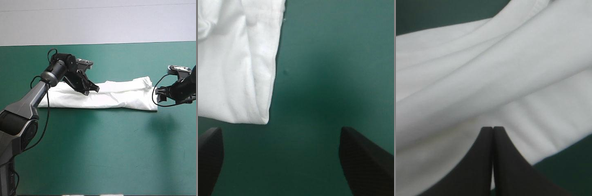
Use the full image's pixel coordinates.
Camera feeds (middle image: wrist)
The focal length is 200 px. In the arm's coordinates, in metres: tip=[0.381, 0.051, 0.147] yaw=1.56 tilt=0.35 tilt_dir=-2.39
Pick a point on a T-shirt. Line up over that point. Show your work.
T-shirt: pixel (208, 69)
Going straight down, the gripper lands at: (297, 114)
Offset right in the image ≈ -0.084 m
Offset up in the image ≈ 0.040 m
Image right, in the arm's axes = (cos(yaw), sin(yaw)) = (cos(1.56), sin(1.56)) = (0.011, 1.000)
Image up, in the arm's axes = (-sin(yaw), cos(yaw)) = (-1.000, 0.011)
Move = offset right × image right + offset up × image up = -0.084 × (0.011, 1.000) + 0.040 × (-1.000, 0.011) = (-0.041, -0.084) m
New position = tip + move = (0.381, 0.051) + (-0.041, -0.084) = (0.340, -0.033) m
Length of the move = √((-0.041)² + (-0.084)²) = 0.093 m
Already lined up (within 0.02 m)? 0.093 ≥ 0.02, so no
